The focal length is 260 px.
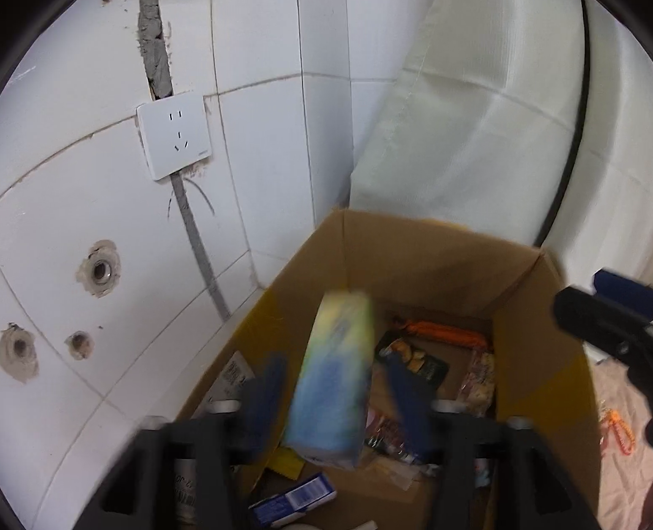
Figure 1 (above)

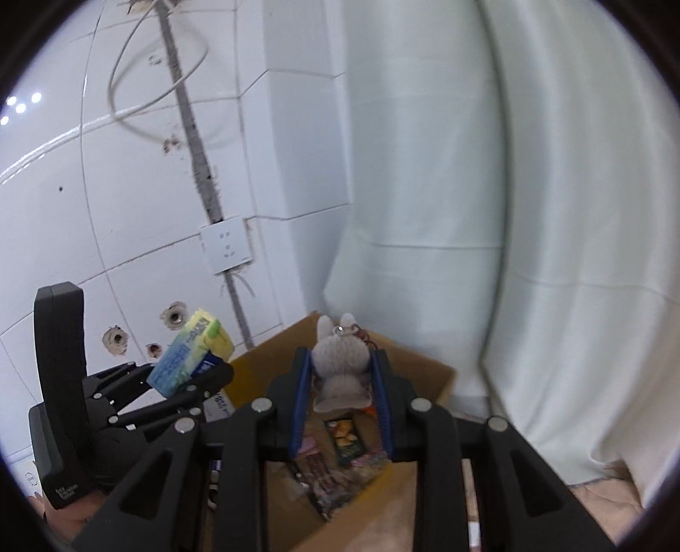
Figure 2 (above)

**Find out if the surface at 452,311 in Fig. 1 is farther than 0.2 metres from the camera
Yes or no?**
Yes.

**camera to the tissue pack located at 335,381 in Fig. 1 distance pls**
0.069 metres.

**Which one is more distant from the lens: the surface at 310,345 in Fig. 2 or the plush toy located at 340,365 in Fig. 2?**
The surface at 310,345 in Fig. 2.

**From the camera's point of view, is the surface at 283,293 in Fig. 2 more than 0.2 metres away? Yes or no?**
Yes.

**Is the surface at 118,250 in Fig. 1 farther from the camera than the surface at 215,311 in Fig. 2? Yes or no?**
No.

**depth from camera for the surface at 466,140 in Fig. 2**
0.177 metres.

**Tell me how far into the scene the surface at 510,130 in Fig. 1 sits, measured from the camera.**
0.165 metres.

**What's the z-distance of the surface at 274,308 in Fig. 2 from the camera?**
0.560 metres.

